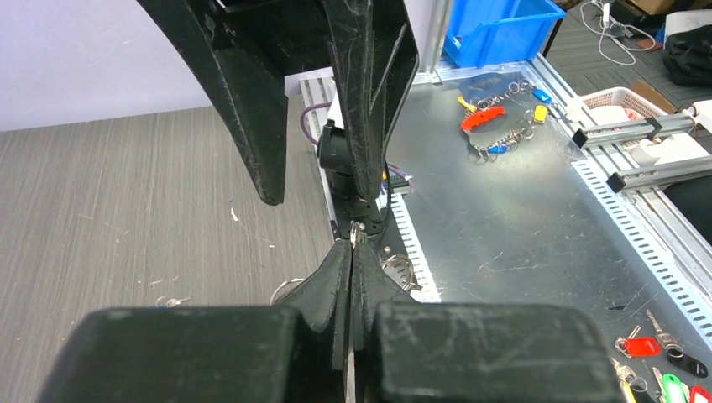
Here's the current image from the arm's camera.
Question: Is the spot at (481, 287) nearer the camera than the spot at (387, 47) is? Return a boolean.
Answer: False

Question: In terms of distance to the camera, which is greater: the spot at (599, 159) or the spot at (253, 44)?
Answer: The spot at (599, 159)

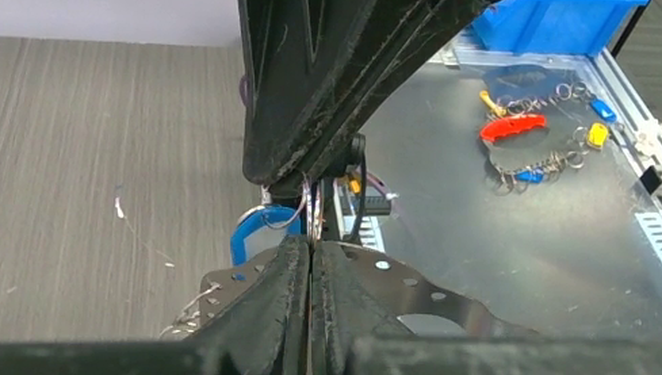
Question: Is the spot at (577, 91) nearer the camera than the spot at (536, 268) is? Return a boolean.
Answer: False

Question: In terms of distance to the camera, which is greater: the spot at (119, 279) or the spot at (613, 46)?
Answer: The spot at (613, 46)

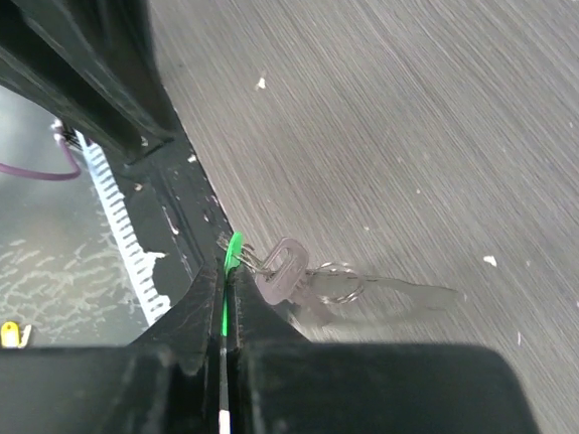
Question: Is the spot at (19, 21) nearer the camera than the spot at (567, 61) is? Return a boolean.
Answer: True

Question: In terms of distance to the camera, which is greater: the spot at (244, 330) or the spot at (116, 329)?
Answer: The spot at (116, 329)

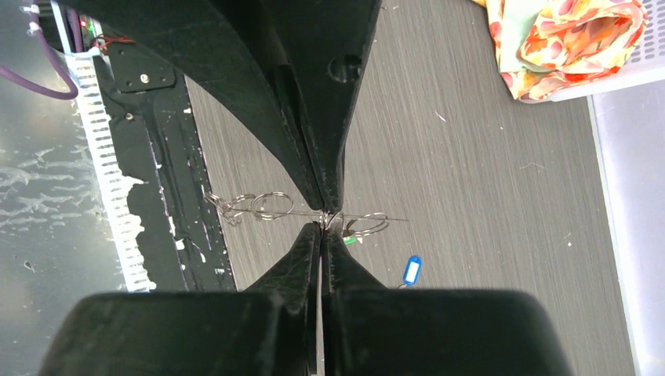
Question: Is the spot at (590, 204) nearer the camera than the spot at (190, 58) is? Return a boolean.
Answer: False

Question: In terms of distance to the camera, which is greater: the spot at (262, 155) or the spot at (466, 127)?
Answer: The spot at (466, 127)

